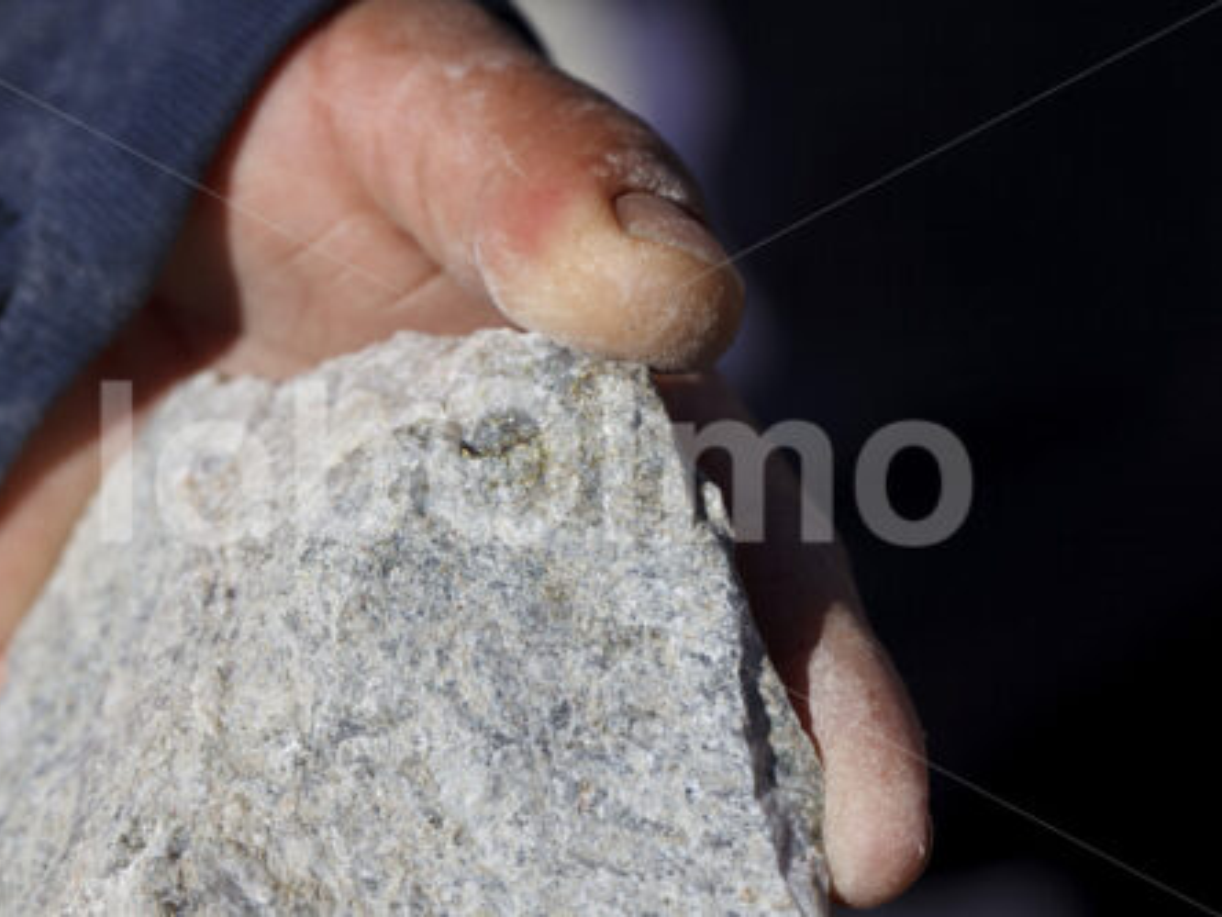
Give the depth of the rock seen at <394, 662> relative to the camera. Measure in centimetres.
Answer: It's 24.4 cm away.
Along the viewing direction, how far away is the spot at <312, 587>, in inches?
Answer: Somewhere near 9.8 in.
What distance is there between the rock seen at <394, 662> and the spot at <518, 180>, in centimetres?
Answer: That's roughly 7.0 cm.
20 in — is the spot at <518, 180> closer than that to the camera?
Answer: yes
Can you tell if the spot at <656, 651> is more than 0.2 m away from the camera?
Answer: yes
